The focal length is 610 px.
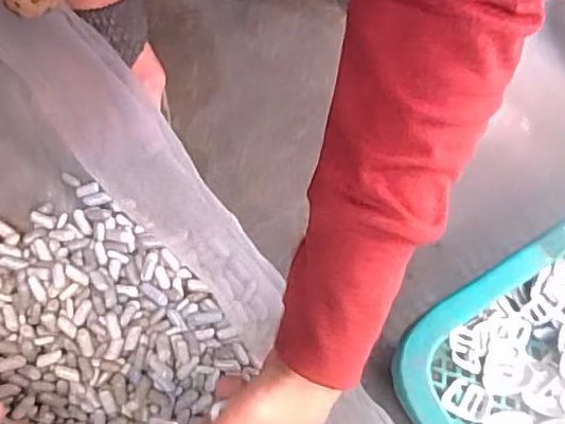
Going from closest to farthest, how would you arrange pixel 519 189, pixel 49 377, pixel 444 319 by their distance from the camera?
pixel 444 319 < pixel 49 377 < pixel 519 189

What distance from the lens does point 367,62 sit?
12.04 inches

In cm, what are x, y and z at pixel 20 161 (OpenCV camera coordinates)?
(-19.6, -3.7, 44.9)

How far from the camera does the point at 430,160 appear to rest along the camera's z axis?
287 mm

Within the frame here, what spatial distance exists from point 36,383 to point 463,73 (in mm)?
327

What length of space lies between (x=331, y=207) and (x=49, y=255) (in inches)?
9.11

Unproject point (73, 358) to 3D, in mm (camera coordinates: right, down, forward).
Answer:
(-145, 102, 406)

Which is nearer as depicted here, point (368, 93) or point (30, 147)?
point (368, 93)

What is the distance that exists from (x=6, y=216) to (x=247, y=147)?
0.19m

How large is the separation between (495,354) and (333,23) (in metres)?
0.29

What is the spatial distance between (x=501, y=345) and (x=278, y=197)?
203 millimetres

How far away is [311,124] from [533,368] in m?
0.25

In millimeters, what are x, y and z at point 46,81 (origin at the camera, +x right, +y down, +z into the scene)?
(-176, -96, 455)

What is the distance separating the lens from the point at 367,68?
305 millimetres

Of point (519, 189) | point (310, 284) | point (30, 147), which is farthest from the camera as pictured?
point (519, 189)

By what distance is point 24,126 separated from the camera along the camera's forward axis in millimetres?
456

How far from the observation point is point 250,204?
485 millimetres

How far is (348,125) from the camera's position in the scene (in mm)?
309

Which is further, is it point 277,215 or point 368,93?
point 277,215

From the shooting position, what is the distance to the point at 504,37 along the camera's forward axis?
0.27 metres

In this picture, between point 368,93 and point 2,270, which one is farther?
point 2,270

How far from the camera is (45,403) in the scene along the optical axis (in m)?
0.40

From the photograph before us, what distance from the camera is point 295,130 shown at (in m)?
0.50
